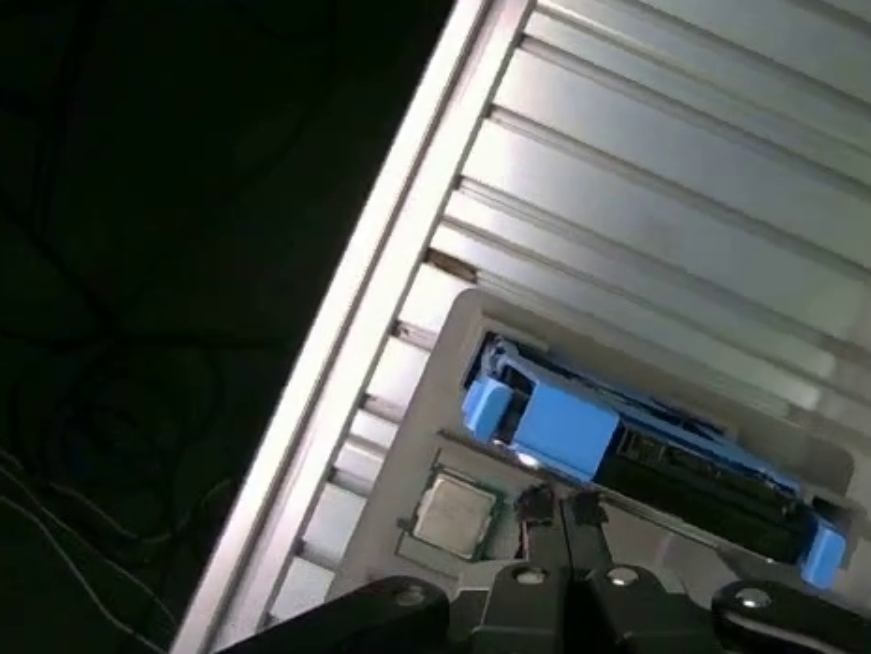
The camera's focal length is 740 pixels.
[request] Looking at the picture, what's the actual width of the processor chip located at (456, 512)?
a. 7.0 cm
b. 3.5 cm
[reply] b. 3.5 cm
